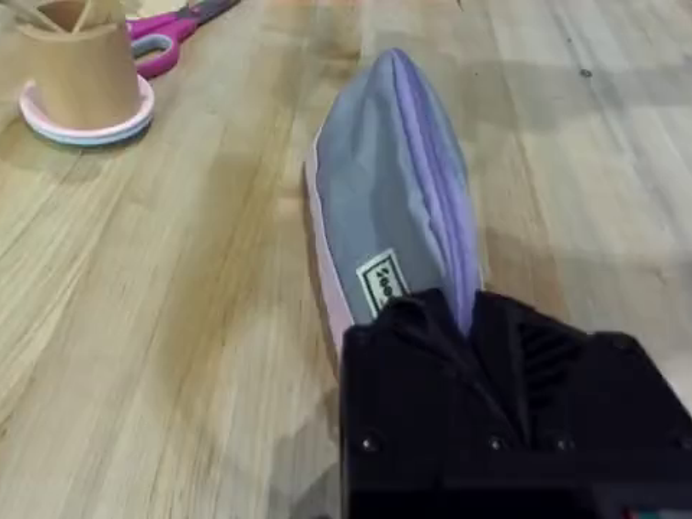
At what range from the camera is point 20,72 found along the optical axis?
0.360 m

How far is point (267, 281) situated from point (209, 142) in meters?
0.122

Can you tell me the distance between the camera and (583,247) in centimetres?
35.8

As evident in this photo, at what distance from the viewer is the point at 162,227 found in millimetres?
297

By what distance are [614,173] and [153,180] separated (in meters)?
0.346

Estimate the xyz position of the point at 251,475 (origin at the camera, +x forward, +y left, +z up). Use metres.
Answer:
(0.221, 0.040, -0.092)

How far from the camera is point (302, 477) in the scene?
225mm

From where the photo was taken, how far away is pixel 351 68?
0.448 m

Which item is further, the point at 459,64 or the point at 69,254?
the point at 459,64

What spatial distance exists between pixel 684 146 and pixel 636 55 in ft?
0.533

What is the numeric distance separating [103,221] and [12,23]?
0.735ft

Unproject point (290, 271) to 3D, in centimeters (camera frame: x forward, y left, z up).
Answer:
(29.5, 3.1, -0.7)

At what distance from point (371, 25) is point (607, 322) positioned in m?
0.348

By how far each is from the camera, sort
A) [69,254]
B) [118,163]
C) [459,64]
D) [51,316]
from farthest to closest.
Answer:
[459,64] → [118,163] → [69,254] → [51,316]

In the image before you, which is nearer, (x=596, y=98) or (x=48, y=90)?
(x=48, y=90)

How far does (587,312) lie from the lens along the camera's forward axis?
320mm

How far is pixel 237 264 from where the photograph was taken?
0.956 ft

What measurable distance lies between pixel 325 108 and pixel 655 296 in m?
0.261

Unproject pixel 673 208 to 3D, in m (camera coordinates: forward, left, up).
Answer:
(0.407, -0.248, 0.039)

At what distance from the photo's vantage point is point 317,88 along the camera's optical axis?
418mm

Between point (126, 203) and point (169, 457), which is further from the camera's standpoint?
point (126, 203)

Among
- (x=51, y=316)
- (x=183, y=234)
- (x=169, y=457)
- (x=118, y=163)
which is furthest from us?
(x=118, y=163)

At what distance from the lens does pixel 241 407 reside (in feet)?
0.786
